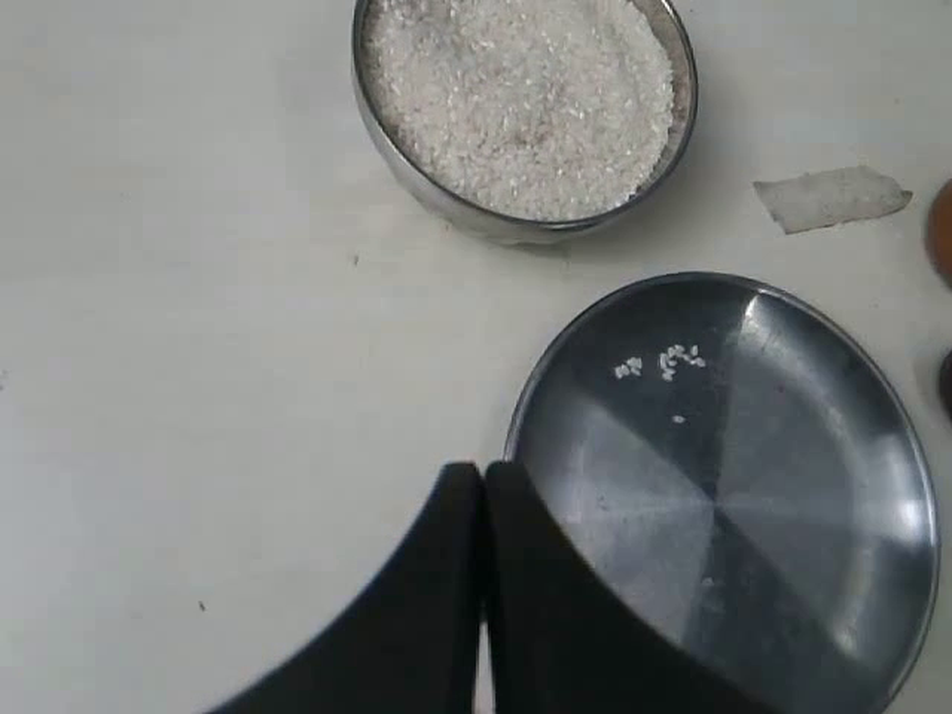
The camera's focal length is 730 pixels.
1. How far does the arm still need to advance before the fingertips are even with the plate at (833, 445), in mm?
197 mm
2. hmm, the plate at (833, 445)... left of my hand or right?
Right
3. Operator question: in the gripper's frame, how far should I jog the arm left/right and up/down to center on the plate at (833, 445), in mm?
Right by 163 mm / down by 99 mm
